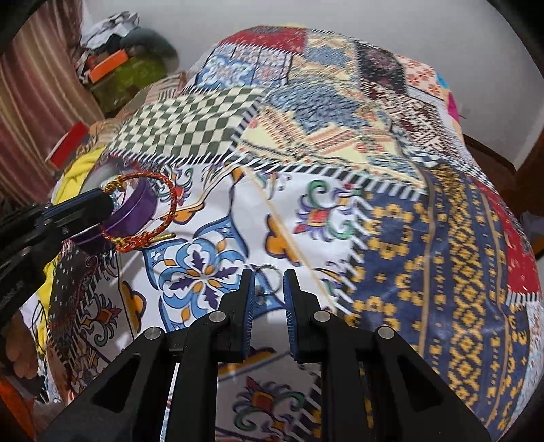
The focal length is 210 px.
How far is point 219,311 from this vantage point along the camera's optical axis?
8.1cm

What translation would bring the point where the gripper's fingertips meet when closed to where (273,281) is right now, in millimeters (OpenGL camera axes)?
(5, -4, -17)

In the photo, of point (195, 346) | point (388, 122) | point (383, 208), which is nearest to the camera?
point (195, 346)

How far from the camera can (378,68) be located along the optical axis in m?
0.372

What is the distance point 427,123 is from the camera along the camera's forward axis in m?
0.331

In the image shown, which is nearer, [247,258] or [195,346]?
[195,346]

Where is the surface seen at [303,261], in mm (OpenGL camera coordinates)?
(27, -26, -147)

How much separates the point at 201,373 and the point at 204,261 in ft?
0.360

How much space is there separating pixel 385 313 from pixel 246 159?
16.3 cm

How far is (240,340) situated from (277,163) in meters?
0.137

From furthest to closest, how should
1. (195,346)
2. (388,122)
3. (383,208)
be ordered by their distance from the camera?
1. (388,122)
2. (383,208)
3. (195,346)

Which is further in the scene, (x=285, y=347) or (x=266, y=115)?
(x=266, y=115)

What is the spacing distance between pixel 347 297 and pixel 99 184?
0.280m

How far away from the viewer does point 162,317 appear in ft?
0.427

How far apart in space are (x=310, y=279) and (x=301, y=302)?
0.056 meters

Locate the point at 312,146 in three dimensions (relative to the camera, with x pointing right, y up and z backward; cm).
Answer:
(4.3, 7.0, -17.6)

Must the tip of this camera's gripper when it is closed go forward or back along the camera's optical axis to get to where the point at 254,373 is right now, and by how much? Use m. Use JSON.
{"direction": "back", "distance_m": 0.020}

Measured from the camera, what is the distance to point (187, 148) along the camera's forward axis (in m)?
0.208

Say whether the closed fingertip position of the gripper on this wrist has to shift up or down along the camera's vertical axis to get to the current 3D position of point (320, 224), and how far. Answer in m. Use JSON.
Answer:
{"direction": "up", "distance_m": 0.037}

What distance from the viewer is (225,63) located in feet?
1.277

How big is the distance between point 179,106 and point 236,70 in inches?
10.02

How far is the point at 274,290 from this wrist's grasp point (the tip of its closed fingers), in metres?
0.018

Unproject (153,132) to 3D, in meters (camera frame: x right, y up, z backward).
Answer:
(-0.149, 0.123, -0.232)

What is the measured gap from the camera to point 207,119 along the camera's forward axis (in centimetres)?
19.9

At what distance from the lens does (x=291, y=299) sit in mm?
92

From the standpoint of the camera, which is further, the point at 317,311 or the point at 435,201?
the point at 435,201

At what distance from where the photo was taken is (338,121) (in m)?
0.203
